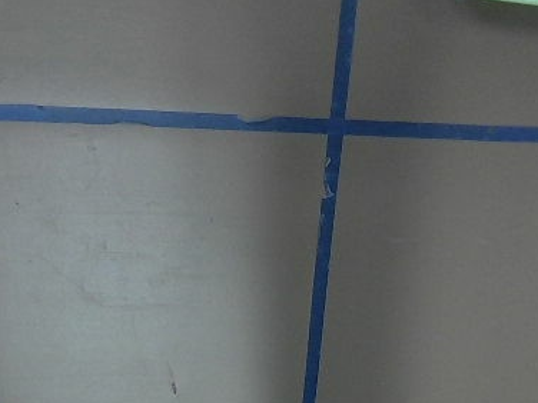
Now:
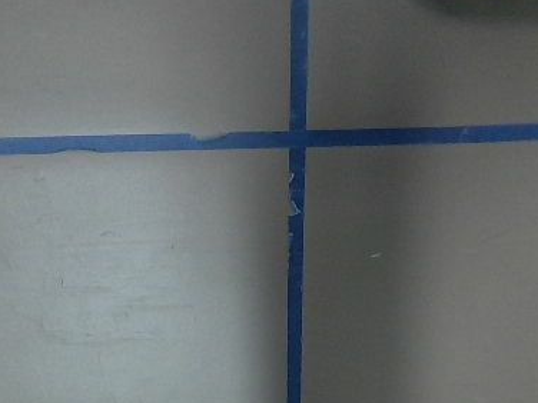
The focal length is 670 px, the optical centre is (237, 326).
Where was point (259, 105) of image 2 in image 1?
[304, 92]
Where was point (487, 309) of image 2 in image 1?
[496, 296]
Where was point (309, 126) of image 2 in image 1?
[349, 115]
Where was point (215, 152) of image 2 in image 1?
[259, 133]
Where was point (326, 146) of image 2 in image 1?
[362, 135]
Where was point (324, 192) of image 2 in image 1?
[356, 177]
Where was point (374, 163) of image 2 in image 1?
[404, 154]
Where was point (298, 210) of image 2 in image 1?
[331, 193]
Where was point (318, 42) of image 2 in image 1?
[363, 37]
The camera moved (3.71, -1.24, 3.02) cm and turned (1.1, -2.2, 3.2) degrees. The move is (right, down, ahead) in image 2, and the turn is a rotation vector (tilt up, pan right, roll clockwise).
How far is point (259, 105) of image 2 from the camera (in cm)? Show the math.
Same point in image 1: (304, 92)
Lens distortion: small
Corrected for the turn = (304, 92) rotated by (-1.1, 2.2, -3.2) degrees = (317, 101)
Shift in x = 317 - 259 = 58 px
Pixels from centre = 317 - 237 = 80 px
Depth = (focal length × move right - pixels from centre × move ahead) / shift = (670 × 3.71 - 80 × 3.02) / 58 = (2485.7 - 241.6) / 58 = 2244.1 / 58 = 38.7 cm
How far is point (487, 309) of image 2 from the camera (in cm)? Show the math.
Same point in image 1: (496, 296)
Lens distortion: small
Corrected for the turn = (496, 296) rotated by (-1.1, 2.2, -3.2) degrees = (524, 293)
Shift in x = 524 - 487 = 37 px
Pixels from centre = 524 - 237 = 287 px
Depth = (focal length × move right - pixels from centre × move ahead) / shift = (670 × 3.71 - 287 × 3.02) / 37 = (2485.7 - 866.74) / 37 = 1618.96 / 37 = 43.8 cm
